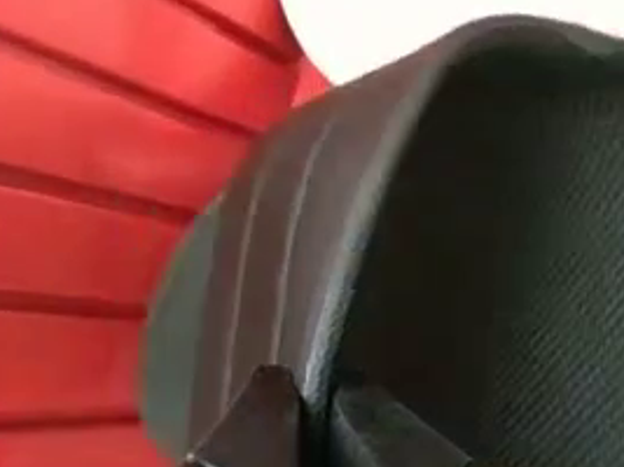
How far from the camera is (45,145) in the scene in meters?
0.194

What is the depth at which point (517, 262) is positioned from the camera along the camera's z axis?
0.165 metres

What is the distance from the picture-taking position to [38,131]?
193 millimetres

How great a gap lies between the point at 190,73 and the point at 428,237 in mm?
110

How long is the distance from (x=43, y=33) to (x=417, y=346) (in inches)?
4.80

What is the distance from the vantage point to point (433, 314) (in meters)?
0.159

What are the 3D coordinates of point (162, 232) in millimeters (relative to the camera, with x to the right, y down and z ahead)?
(-47, 0, 232)

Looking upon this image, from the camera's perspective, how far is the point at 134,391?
8.90 inches

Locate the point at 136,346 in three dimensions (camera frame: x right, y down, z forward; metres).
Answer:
(-0.054, 0.035, 0.225)

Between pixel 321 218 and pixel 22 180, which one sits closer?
pixel 321 218

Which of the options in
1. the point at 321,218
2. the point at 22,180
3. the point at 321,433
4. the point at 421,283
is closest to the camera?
the point at 321,433

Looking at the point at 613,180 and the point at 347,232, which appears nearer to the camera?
the point at 347,232

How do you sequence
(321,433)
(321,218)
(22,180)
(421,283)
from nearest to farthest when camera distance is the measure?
1. (321,433)
2. (321,218)
3. (421,283)
4. (22,180)

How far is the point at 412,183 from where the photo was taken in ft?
0.519

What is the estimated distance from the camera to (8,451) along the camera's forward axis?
0.629 feet

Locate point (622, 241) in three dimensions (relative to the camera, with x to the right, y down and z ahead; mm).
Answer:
(64, 2, 163)

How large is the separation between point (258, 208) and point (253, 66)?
0.404 ft

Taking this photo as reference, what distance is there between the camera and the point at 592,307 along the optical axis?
0.531 ft

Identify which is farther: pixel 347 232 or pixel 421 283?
pixel 421 283

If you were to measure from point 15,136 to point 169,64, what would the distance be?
58 millimetres

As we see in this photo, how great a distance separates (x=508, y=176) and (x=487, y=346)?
3.6 cm

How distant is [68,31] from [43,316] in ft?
0.251

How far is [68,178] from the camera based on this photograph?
202mm
